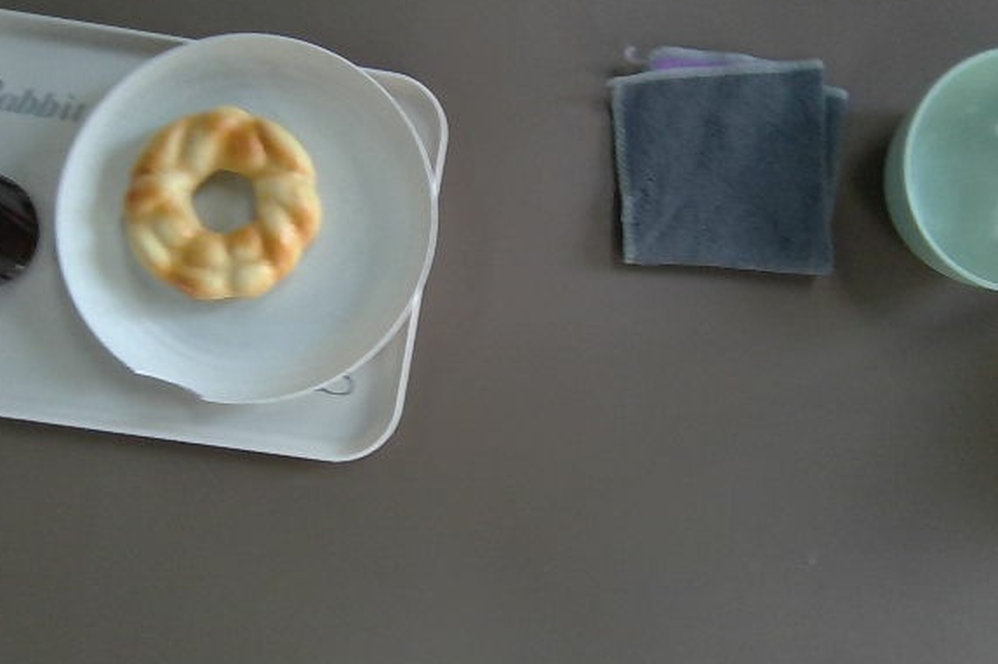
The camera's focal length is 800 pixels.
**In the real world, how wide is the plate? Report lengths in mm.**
roughly 201 millimeters

